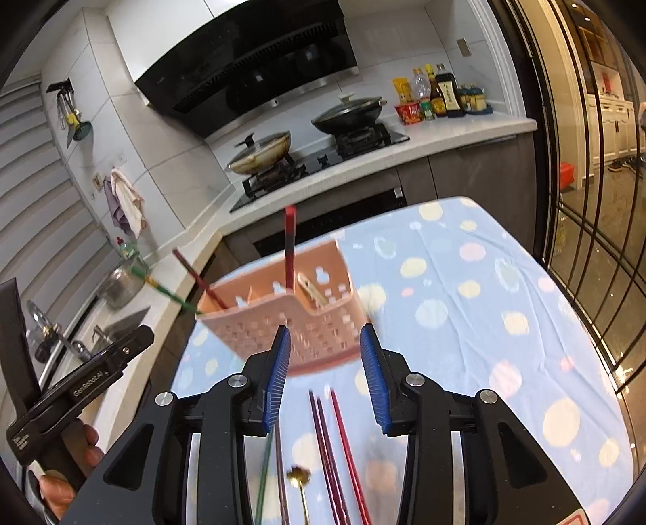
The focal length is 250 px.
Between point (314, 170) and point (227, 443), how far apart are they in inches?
37.19

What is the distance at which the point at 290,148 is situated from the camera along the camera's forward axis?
123.7cm

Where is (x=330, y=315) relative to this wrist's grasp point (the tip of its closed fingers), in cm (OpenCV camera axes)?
(0.6, 1.0, 13.6)

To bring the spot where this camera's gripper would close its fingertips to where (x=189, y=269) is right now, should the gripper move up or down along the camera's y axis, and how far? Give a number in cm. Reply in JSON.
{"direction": "up", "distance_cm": 3.9}

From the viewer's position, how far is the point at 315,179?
2.629 ft

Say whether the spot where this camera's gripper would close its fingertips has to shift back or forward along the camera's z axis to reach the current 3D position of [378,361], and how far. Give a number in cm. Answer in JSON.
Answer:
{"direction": "back", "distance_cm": 4.1}

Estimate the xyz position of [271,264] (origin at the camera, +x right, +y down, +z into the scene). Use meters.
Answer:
(-0.063, -0.009, 0.294)

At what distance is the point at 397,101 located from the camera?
106.0 cm

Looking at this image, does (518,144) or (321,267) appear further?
(518,144)

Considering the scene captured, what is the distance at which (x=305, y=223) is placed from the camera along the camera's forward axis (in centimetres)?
88.4

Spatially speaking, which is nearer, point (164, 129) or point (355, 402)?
point (355, 402)

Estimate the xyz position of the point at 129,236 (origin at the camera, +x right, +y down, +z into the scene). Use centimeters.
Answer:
(-87.9, -15.8, 86.8)

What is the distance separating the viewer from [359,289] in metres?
0.412

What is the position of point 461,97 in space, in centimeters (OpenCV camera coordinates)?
(62.4, -79.5, 80.9)

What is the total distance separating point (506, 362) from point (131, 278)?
1105 millimetres

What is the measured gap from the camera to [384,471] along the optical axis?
18.9 centimetres

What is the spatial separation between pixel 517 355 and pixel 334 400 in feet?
0.747

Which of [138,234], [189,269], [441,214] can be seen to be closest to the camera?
[189,269]

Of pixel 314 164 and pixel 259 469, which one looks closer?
pixel 259 469

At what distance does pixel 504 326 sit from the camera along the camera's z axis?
24.9 centimetres

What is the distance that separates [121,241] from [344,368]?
114.0cm

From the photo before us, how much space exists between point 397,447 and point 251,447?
0.611 feet

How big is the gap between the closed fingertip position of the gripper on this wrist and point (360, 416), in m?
0.180

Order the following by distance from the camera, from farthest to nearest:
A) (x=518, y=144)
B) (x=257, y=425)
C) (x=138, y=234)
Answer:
(x=138, y=234) > (x=518, y=144) > (x=257, y=425)

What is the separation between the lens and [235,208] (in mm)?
947

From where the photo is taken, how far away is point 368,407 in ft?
0.834

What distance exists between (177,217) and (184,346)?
1.772ft
